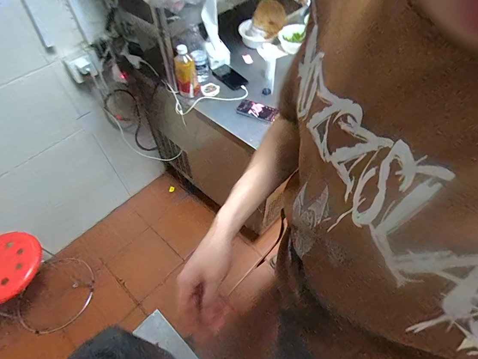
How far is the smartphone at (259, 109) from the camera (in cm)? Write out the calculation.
Edges: (238, 105), (275, 116)
Real span across the view ≈ 13.6 cm
Span in pixels = √((275 - 238)² + (116 - 105)²) = 39 px
Focal length ≈ 280 px
Depth = focal length × real span / span in pixels = 280 × 13.6 / 39 = 97.6 cm
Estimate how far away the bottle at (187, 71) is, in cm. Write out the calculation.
Edges: (179, 44), (192, 98)
Real span across the view ≈ 19.2 cm
Span in pixels = √((192 - 179)² + (98 - 44)²) = 56 px
Depth = focal length × real span / span in pixels = 280 × 19.2 / 56 = 96.0 cm
